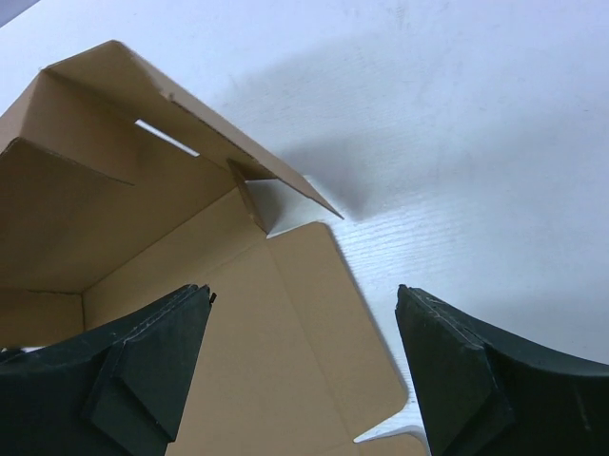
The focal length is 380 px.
Of the spot at [163, 275] and the spot at [94, 180], which lies nearer to the camera? Return JSON.

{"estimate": "spot at [94, 180]"}

Tell me how far it is between the spot at [163, 275] and the spot at [353, 368]. Give it in centimeters. Return JSON.

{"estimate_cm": 21.3}

How far off is the spot at [582, 168] from the spot at [425, 110] (centimeters)? Return JSON.

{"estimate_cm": 11.2}

How distant is the spot at [526, 30] from the spot at [94, 180] (centimeters)? Return JSON.

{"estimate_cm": 32.5}

Looking at this photo, what's the depth of the spot at [425, 110] (centimeters)? Return JSON.

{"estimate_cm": 28.8}

closer to camera: the spot at [582, 168] or the spot at [353, 368]? Return JSON.

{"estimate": "spot at [582, 168]"}

